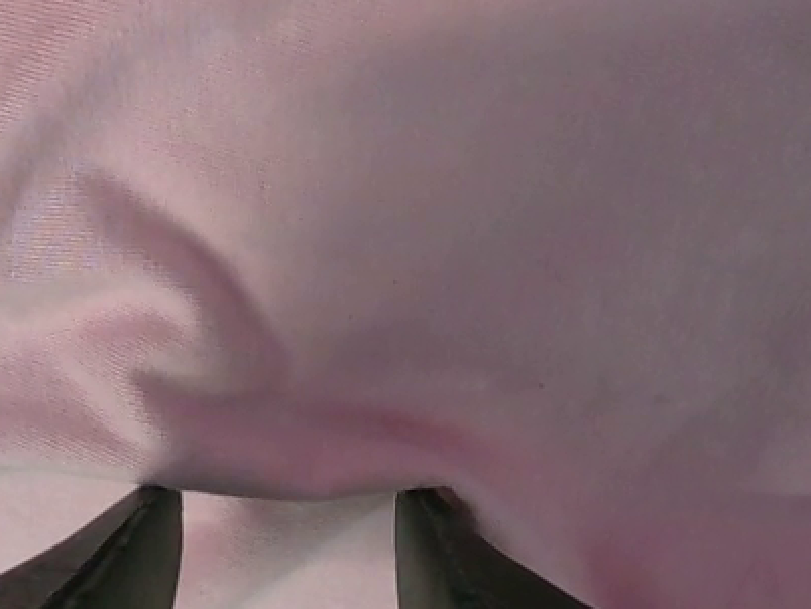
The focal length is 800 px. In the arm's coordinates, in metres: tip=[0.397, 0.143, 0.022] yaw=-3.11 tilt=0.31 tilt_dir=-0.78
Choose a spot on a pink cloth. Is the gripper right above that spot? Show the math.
Pink cloth: pixel (541, 216)
Spot straight below the gripper: (288, 483)
Gap right in the image ≈ 0.038 m
Gap up in the image ≈ 0.057 m
Image right, in the arm's axes = (cos(yaw), sin(yaw)) = (cos(-3.11), sin(-3.11)) = (-1.000, -0.032)
Image up, in the arm's axes = (-sin(yaw), cos(yaw)) = (0.032, -1.000)
Move = gap right × image right + gap up × image up = 0.038 × (-1.000, -0.032) + 0.057 × (0.032, -1.000) = (-0.036, -0.058) m
Target = tip + move = (0.397, 0.143) + (-0.036, -0.058) = (0.361, 0.085) m
Distance to move = √((-0.036)² + (-0.058)²) = 0.068 m
Lined up (within 0.02 m)? 0.068 ≥ 0.02, so no
